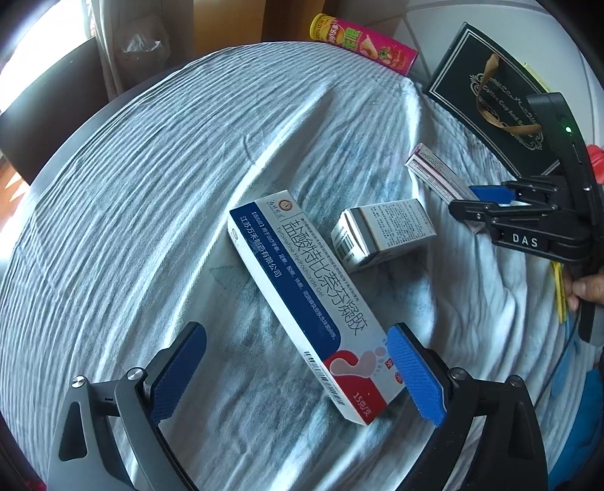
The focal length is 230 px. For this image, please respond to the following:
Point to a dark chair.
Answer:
[49, 83]

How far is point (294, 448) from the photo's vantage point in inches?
3.85

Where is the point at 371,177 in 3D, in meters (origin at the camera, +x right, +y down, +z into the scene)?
(0.059, -0.065, 0.174)

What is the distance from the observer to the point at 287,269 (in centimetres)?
11.3

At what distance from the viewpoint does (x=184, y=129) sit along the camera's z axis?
0.540 feet

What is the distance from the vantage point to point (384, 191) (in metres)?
0.17

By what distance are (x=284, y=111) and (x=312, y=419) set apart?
0.798 ft

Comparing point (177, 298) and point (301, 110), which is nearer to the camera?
point (177, 298)

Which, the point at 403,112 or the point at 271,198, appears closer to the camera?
the point at 271,198

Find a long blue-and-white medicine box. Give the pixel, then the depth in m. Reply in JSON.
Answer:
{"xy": [306, 302], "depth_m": 0.108}

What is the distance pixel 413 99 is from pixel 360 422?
0.36 metres

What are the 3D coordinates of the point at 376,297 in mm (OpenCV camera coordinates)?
(49, 25, 138)

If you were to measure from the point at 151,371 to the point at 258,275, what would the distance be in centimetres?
7.0

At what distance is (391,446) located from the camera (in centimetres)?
10.3

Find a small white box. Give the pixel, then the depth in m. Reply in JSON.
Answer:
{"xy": [381, 234], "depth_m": 0.120}

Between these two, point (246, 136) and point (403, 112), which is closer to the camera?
point (246, 136)

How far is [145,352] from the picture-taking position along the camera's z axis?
4.09 inches

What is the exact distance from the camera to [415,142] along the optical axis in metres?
0.20

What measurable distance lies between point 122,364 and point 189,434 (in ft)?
0.18

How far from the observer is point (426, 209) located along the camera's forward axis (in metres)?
0.17
